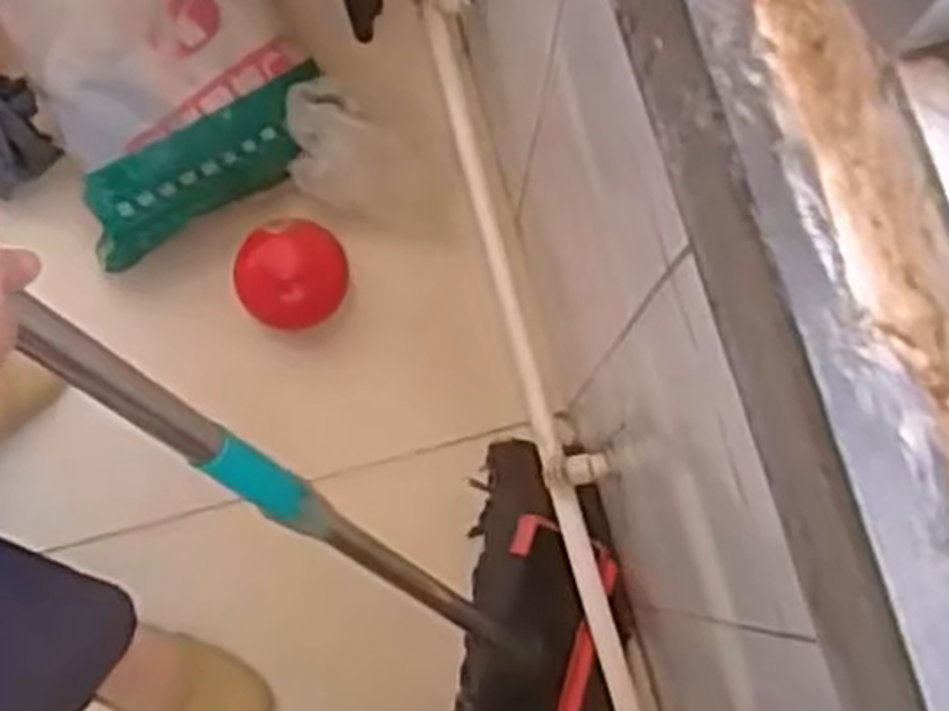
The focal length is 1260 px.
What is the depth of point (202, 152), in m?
1.198
